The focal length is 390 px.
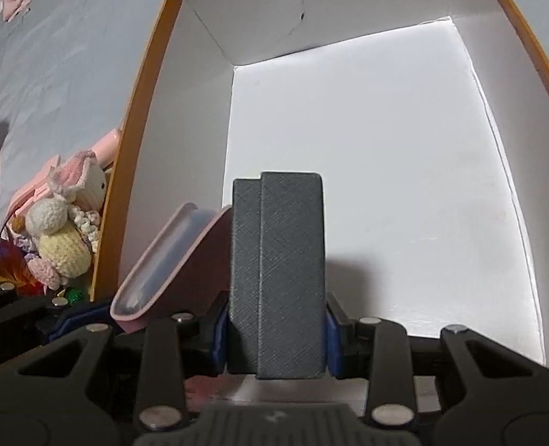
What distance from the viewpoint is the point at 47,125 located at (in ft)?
1.505

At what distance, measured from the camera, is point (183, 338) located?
0.096 meters

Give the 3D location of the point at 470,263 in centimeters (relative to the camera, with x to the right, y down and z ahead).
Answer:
(11.2, 2.4, 20.5)

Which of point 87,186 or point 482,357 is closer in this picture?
point 482,357

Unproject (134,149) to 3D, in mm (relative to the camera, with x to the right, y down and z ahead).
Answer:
(-81, -42, 215)

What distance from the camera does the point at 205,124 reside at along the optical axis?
0.284 metres

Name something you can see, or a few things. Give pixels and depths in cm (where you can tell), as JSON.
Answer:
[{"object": "dark grey case", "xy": [277, 270], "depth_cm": 12.8}, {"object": "card holder", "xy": [174, 259]}]

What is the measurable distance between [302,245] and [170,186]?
13.3 cm

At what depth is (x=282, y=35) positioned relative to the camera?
0.304 metres

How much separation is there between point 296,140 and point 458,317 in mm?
167

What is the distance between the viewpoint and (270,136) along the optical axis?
296 mm

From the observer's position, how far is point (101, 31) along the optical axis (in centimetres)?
51.8

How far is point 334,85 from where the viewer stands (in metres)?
0.292

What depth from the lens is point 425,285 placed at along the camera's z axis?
0.691ft

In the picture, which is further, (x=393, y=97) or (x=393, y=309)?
(x=393, y=97)

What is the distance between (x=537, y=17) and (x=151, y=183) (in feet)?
1.110

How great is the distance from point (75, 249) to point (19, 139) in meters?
0.329

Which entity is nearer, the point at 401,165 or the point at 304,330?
the point at 304,330
